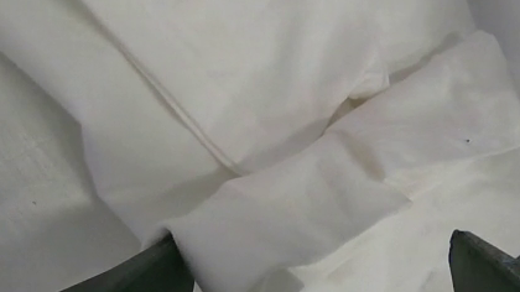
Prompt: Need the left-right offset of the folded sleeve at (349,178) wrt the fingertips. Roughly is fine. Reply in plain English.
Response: Best guess: 1 cm right.

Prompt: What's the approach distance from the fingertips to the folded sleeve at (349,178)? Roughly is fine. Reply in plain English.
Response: 5 cm in the pointing direction.

